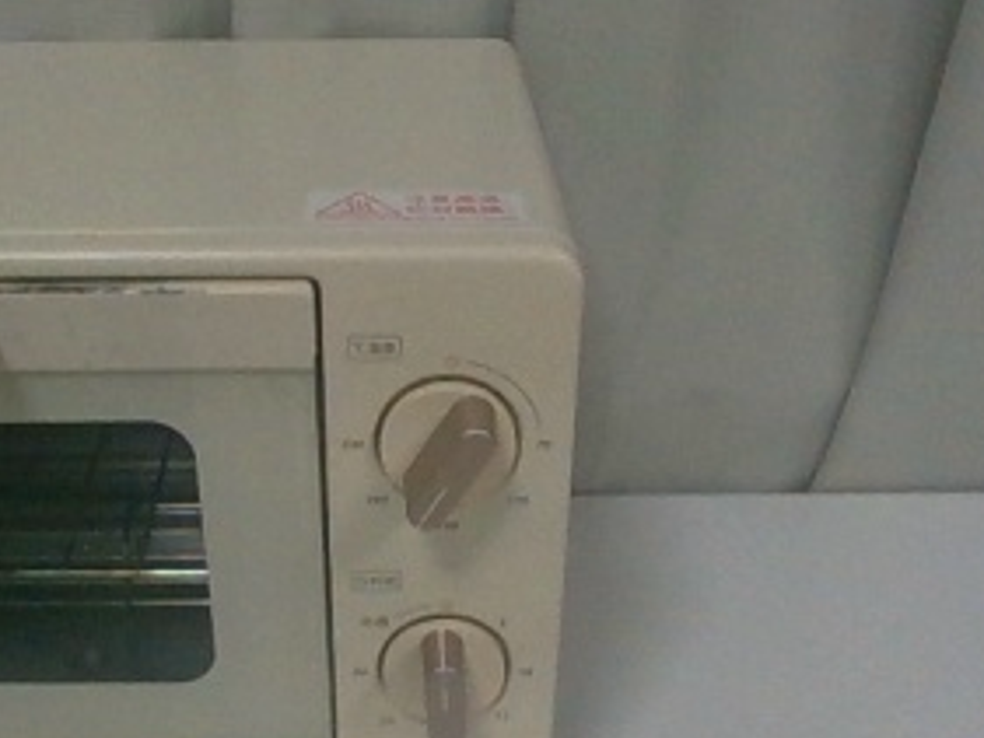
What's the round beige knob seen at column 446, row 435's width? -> 3.5cm.
